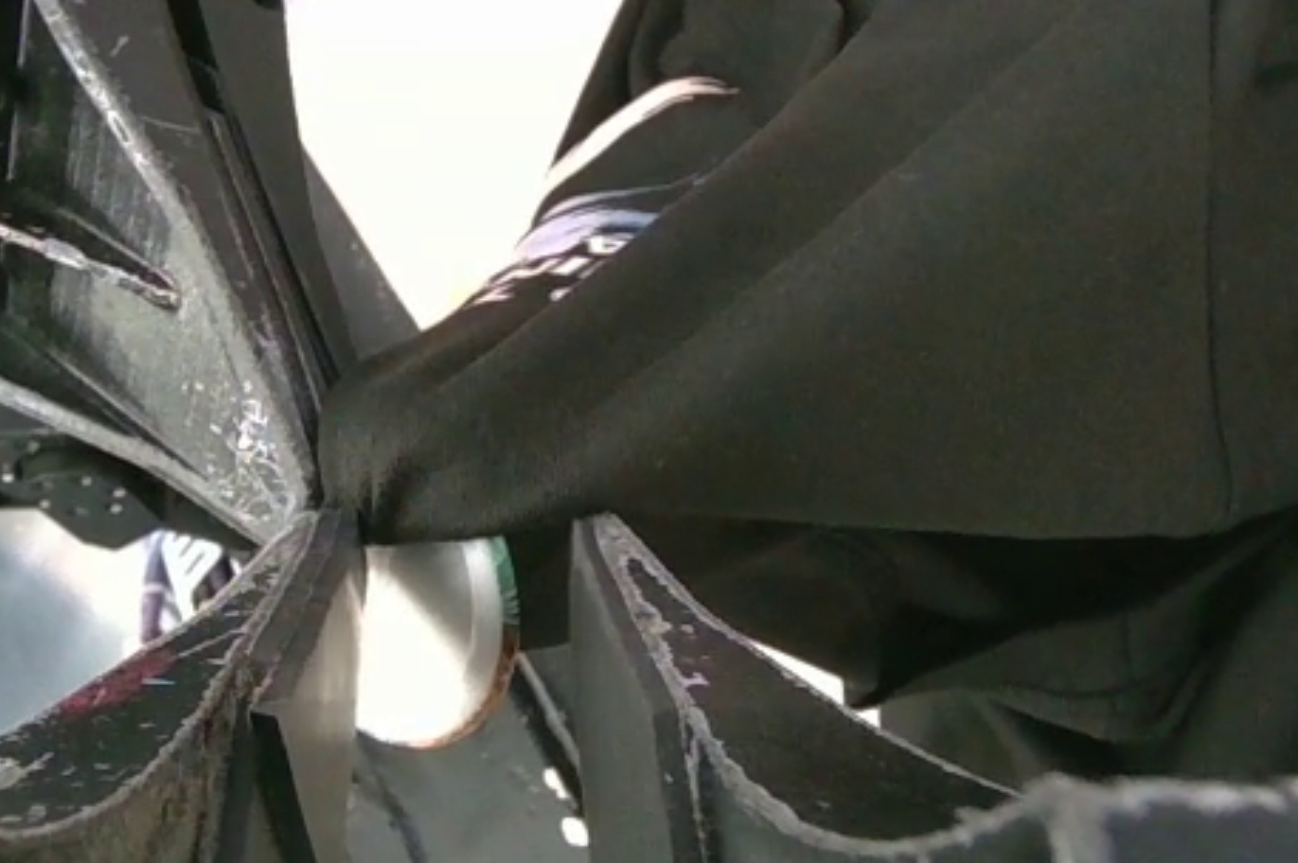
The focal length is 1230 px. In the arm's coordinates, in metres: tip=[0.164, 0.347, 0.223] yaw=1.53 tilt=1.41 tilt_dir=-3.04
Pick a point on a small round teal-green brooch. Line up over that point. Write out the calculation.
Small round teal-green brooch: at (430, 642)
Where the gripper would land: (456, 529)
Error right in the picture ≈ 0.000 m
Error up in the picture ≈ -0.014 m
Picture right, in the arm's axes = (cos(yaw), sin(yaw)) = (cos(1.53), sin(1.53)) = (0.041, 0.999)
Picture up, in the arm's axes = (-sin(yaw), cos(yaw)) = (-0.999, 0.041)
Move = error right × picture right + error up × picture up = 0.000 × (0.041, 0.999) + (-0.014) × (-0.999, 0.041) = (0.014, -0.001) m
Target = tip + move = (0.164, 0.347) + (0.014, -0.001) = (0.178, 0.346) m
Length of the move = √(0.014² + (-0.001)²) = 0.014 m
Already lined up (within 0.02 m)? 0.014 < 0.02, so yes
